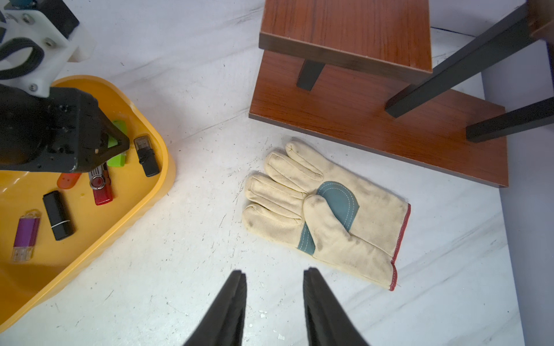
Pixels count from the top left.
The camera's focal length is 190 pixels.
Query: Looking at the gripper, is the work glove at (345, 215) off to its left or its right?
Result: Right
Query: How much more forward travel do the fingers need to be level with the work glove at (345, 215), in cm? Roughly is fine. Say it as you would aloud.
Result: Seventeen centimetres
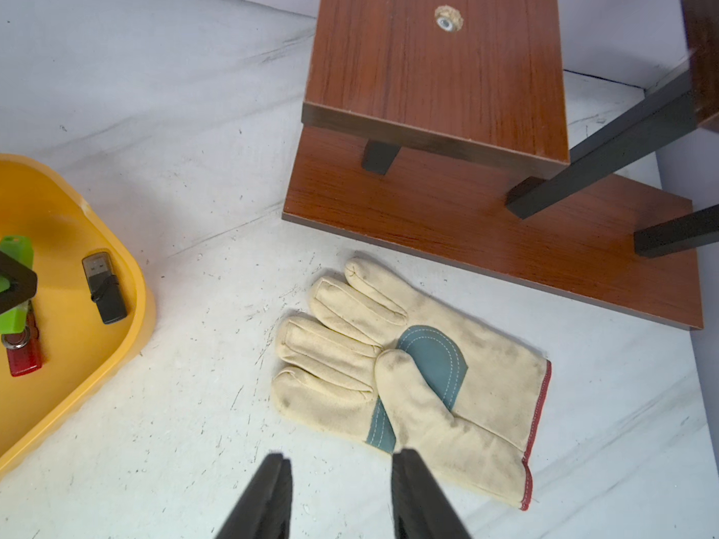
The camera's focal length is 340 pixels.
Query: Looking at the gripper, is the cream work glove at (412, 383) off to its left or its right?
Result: Right
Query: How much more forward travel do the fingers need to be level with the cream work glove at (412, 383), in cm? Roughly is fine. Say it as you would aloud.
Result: Sixteen centimetres
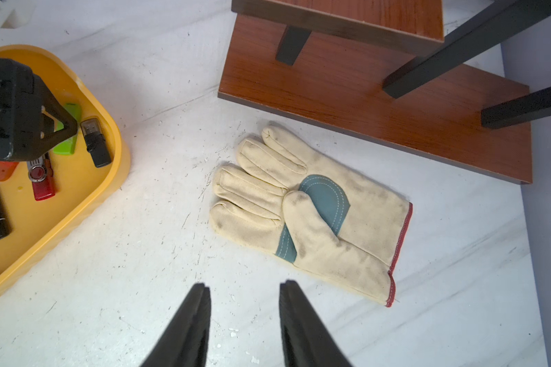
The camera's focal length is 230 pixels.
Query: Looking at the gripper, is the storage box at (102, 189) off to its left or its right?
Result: Left
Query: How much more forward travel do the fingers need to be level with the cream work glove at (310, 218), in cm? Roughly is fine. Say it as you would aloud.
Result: Sixteen centimetres
